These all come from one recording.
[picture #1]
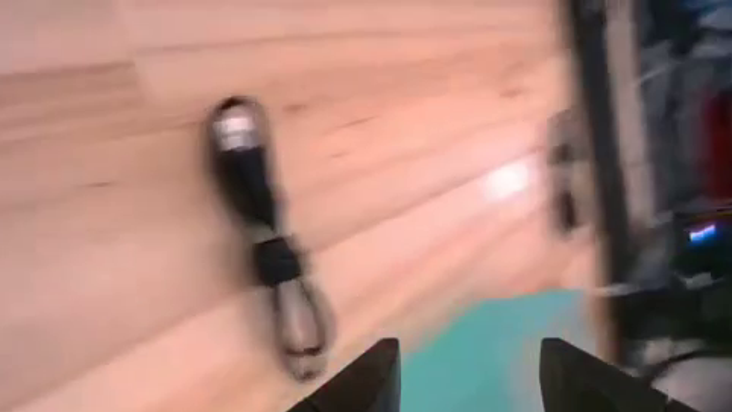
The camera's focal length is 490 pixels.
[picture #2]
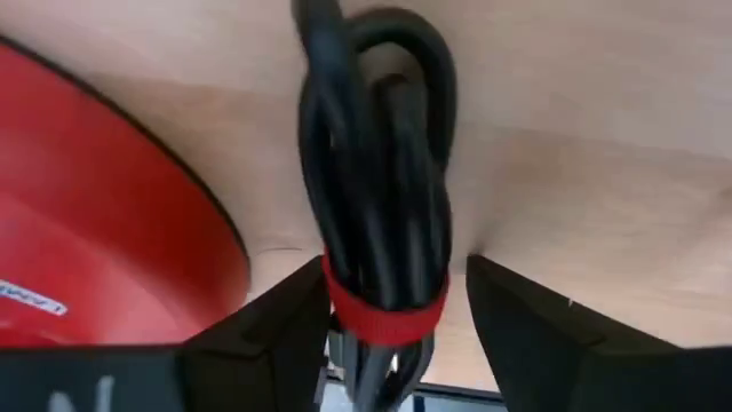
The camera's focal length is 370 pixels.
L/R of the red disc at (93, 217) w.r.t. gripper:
Left.
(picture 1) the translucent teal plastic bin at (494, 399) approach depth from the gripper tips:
21 cm.
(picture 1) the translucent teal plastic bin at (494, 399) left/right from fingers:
4 cm right.
